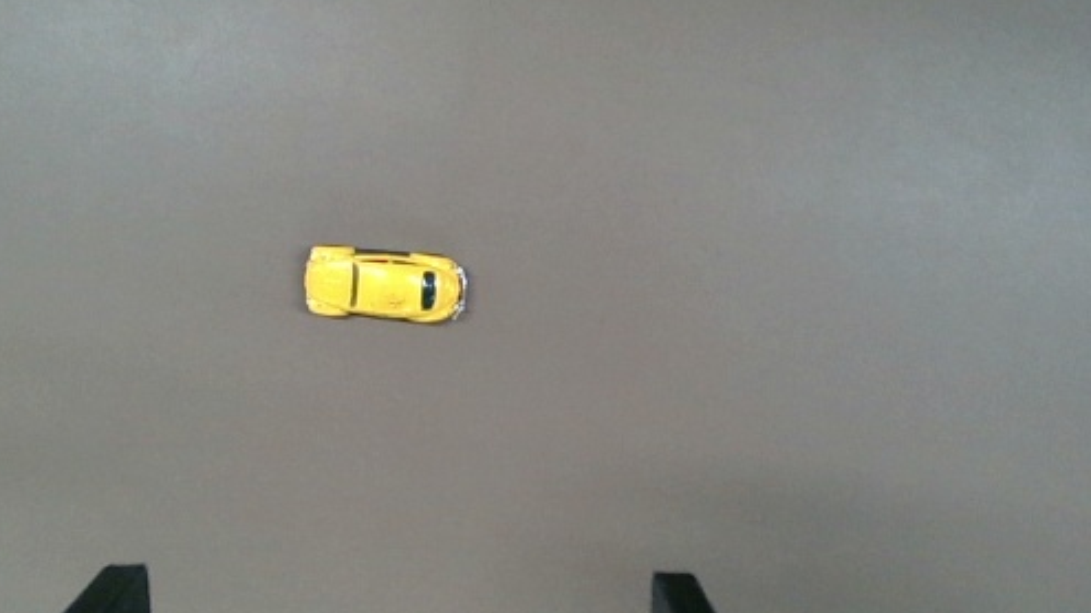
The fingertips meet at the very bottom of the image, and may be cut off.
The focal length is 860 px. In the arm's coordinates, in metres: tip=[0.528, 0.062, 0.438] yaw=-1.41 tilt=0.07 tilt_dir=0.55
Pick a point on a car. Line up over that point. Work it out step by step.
Car: pixel (386, 285)
Spot straight below the gripper: (459, 330)
Error right in the image ~ -0.046 m
Error up in the image ~ 0.035 m
Image right, in the arm's axes = (cos(yaw), sin(yaw)) = (cos(-1.41), sin(-1.41)) = (0.160, -0.987)
Image up, in the arm's axes = (-sin(yaw), cos(yaw)) = (0.987, 0.160)
Move = error right * image right + error up * image up = -0.046 * (0.160, -0.987) + 0.035 * (0.987, 0.160) = (0.027, 0.051) m
Target = tip + move = (0.528, 0.062) + (0.027, 0.051) = (0.555, 0.113) m
Distance to move = sqrt(0.027**2 + 0.051**2) = 0.058 m
Lined up to begin with (within 0.02 m)? 0.058 >= 0.02, so no
